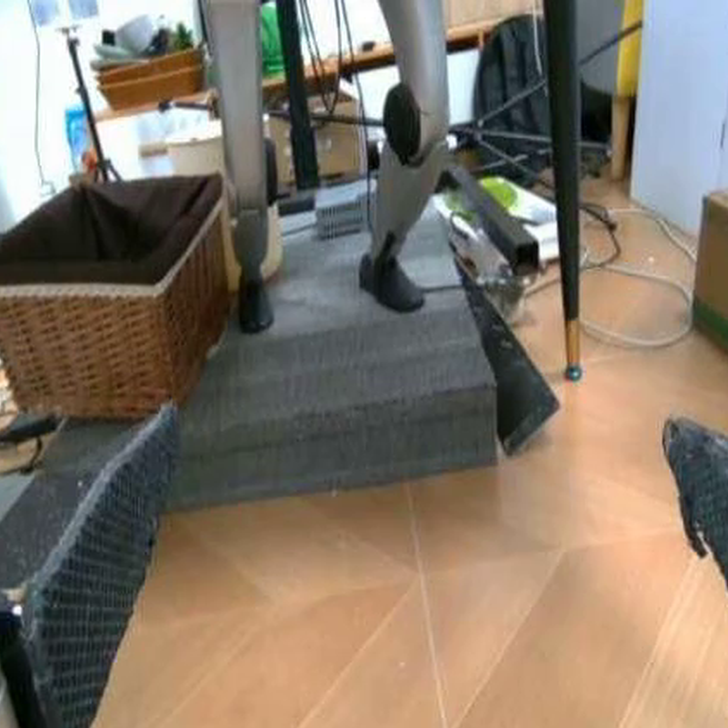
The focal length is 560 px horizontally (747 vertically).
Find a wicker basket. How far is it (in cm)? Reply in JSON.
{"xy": [99, 349], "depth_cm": 91.3}
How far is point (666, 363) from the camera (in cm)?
107.1
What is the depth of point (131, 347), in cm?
91.2
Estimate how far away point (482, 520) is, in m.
0.843
